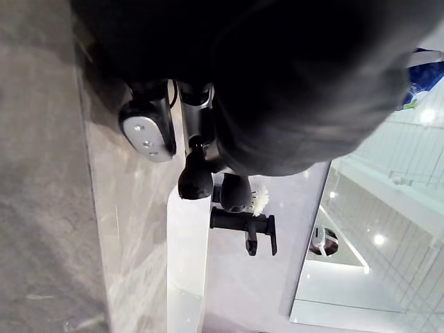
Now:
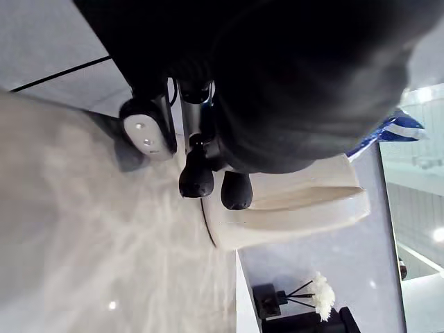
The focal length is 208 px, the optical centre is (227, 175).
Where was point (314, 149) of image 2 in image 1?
on the gripper
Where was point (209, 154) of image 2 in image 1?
on the gripper
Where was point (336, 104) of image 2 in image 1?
on the gripper
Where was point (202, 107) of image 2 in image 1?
on the gripper
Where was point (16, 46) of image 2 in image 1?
out of view
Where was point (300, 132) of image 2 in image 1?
on the gripper
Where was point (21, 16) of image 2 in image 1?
out of view
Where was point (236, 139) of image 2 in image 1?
on the gripper
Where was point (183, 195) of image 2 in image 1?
on the gripper
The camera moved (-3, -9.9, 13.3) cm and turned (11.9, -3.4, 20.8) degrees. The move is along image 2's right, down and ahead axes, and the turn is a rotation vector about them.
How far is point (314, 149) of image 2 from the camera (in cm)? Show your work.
Same point in image 1: it moves with the camera, so can't triangulate
Depth ≈ 6.9 cm
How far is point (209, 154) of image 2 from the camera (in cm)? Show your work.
Same point in image 1: it moves with the camera, so can't triangulate
Depth ≈ 10.5 cm
